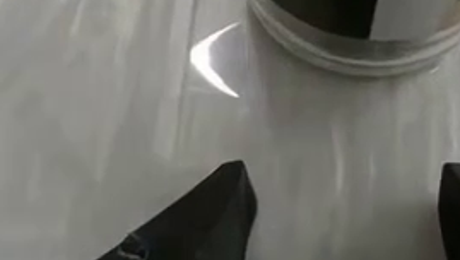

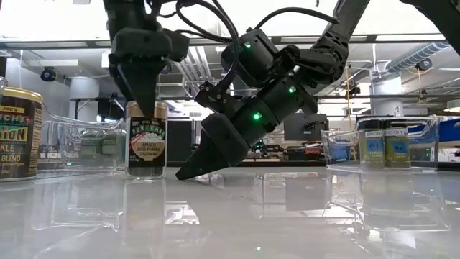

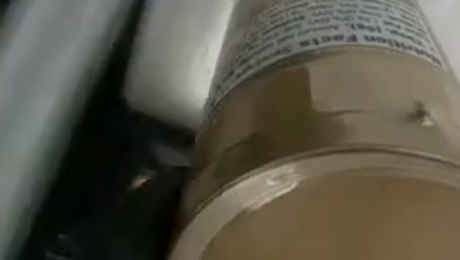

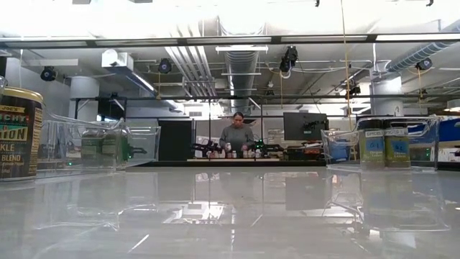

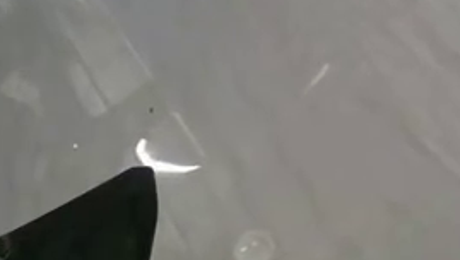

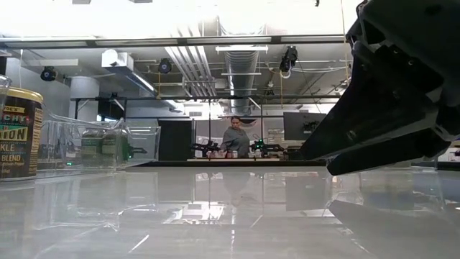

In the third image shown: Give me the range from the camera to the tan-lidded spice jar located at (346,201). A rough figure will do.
0.08 m
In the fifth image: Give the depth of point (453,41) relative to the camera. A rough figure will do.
0.15 m
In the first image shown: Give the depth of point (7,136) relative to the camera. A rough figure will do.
0.13 m
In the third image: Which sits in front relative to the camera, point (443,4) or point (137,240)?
point (137,240)
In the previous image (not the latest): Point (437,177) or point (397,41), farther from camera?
point (397,41)
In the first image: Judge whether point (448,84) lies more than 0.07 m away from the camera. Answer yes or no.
yes
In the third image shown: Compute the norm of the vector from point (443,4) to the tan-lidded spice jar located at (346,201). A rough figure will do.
0.13 m
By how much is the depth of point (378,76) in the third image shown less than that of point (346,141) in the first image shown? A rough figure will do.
0.03 m
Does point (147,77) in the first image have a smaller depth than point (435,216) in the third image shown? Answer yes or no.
no
